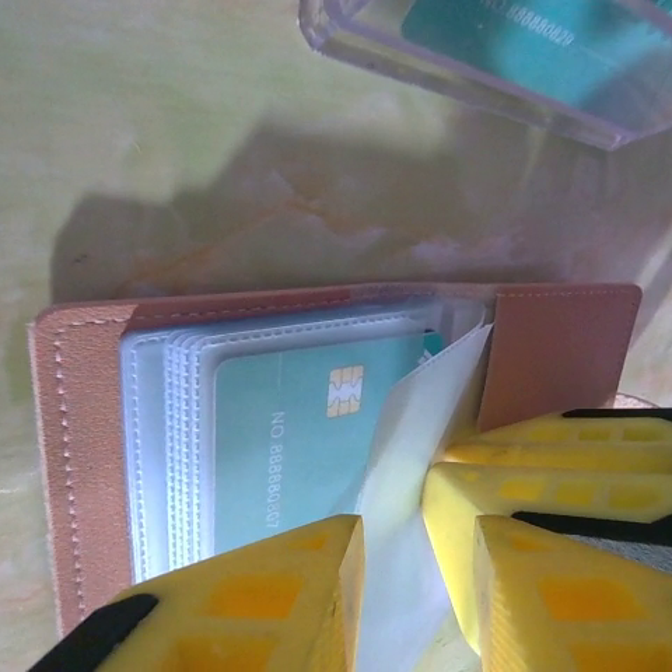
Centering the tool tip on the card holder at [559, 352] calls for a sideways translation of 0.04m right.
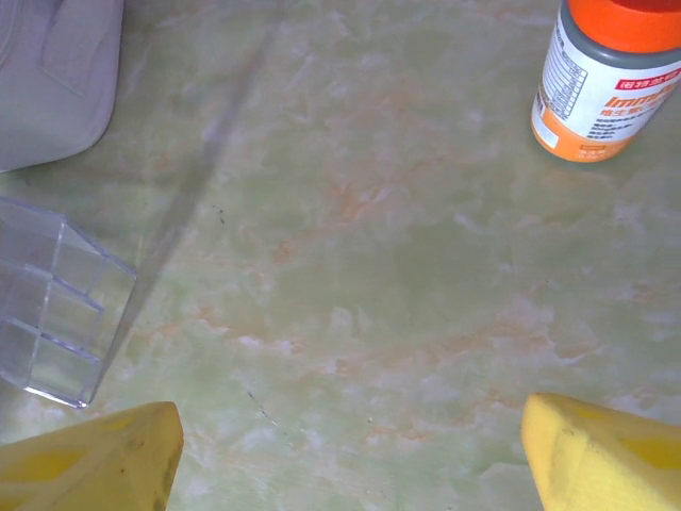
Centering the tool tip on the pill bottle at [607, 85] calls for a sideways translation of 0.10m right.
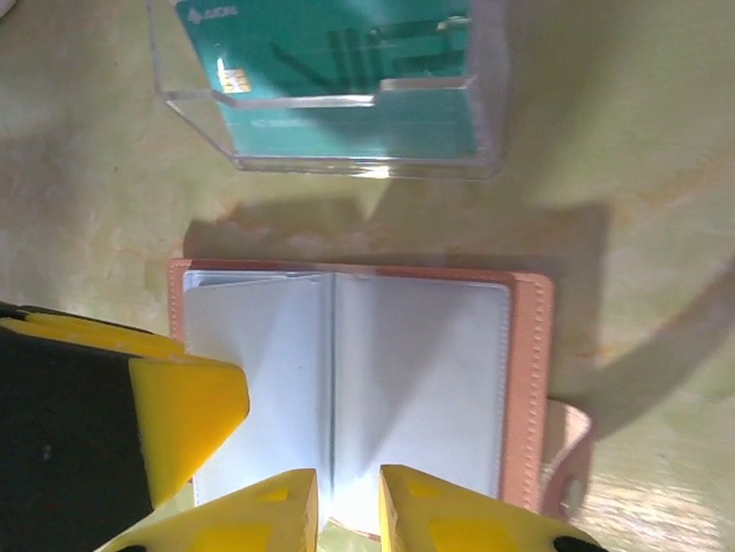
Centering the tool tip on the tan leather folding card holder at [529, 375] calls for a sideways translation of 0.06m right.
